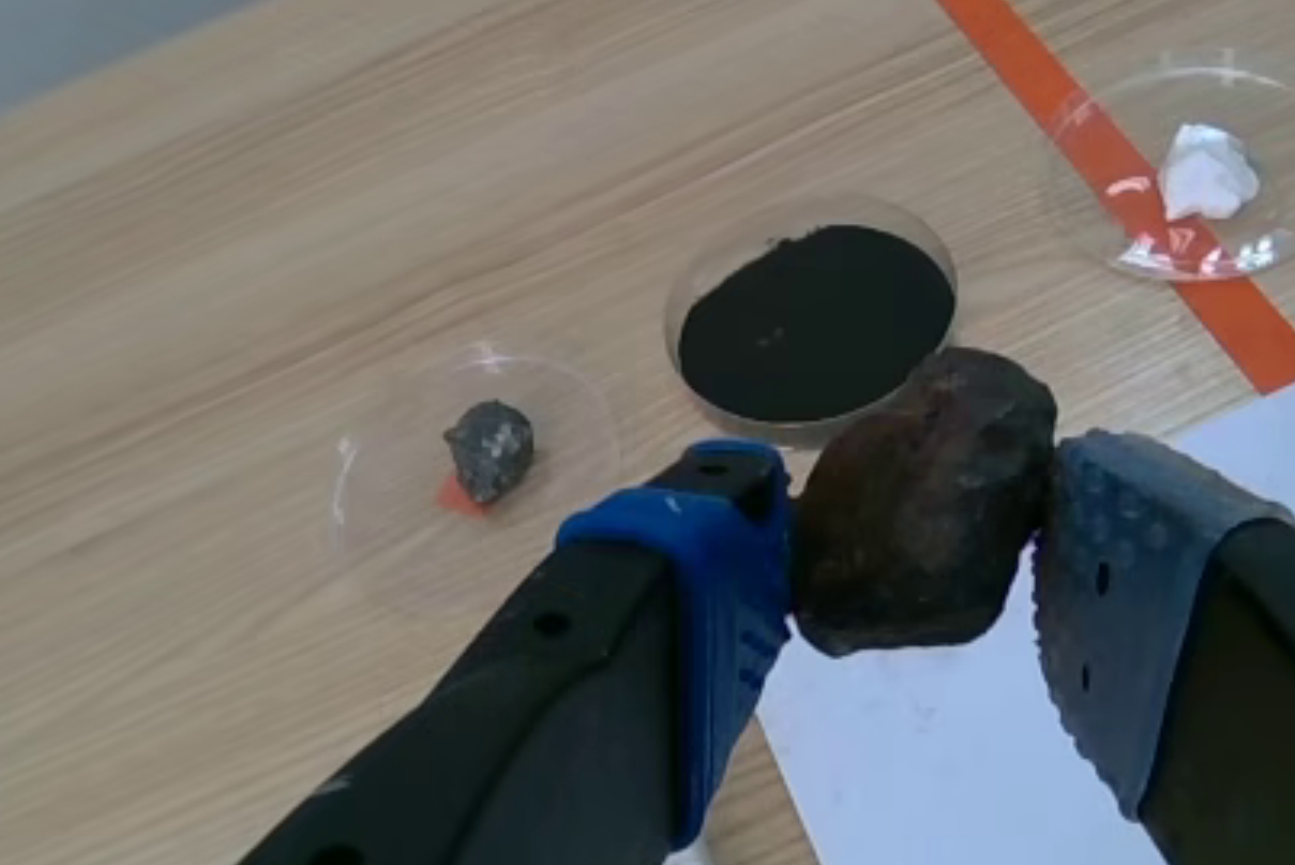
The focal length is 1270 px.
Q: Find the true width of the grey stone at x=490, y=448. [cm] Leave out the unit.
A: 2.7
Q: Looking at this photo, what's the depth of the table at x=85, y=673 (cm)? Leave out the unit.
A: 37.0
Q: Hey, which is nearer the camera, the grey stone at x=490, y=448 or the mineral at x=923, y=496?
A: mineral
